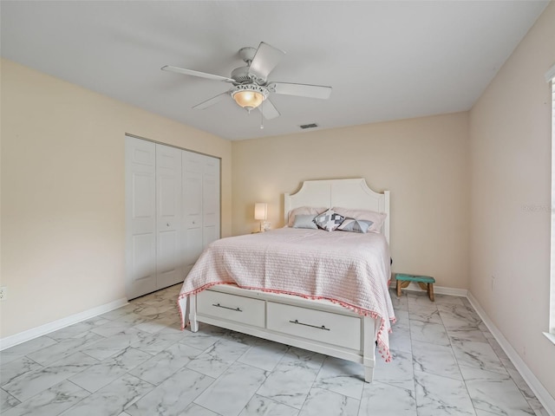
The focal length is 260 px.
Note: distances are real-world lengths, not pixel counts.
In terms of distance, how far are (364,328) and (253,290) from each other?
0.87m

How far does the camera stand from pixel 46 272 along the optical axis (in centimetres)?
239

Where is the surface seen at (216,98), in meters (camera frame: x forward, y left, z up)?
(2.19, 0.51, 0.92)

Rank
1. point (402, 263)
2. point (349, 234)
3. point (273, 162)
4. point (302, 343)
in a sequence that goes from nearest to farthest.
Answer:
point (302, 343)
point (349, 234)
point (402, 263)
point (273, 162)

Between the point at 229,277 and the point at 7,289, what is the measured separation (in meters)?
1.81

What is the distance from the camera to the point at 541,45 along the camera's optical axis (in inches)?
64.5

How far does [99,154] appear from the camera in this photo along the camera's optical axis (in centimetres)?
280

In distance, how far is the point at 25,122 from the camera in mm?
2248

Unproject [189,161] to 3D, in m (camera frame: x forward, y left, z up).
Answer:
(3.99, 1.34, 0.71)

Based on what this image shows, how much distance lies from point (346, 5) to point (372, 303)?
1.84 metres

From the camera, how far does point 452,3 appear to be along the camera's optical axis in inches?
61.0

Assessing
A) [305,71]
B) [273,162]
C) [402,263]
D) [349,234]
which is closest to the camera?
[305,71]

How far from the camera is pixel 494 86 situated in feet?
7.97

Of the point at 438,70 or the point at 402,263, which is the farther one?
the point at 402,263

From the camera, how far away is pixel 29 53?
2066 millimetres

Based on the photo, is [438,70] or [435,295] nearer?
[438,70]

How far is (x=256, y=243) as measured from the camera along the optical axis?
223cm

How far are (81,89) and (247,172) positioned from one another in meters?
2.60

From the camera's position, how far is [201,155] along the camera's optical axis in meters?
4.23

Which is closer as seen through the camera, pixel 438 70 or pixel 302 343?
pixel 302 343

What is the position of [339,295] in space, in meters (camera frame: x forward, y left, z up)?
(1.83, -0.43, -0.61)

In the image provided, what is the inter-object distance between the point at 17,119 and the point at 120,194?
3.55 ft

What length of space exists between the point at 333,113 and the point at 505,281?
97.9 inches
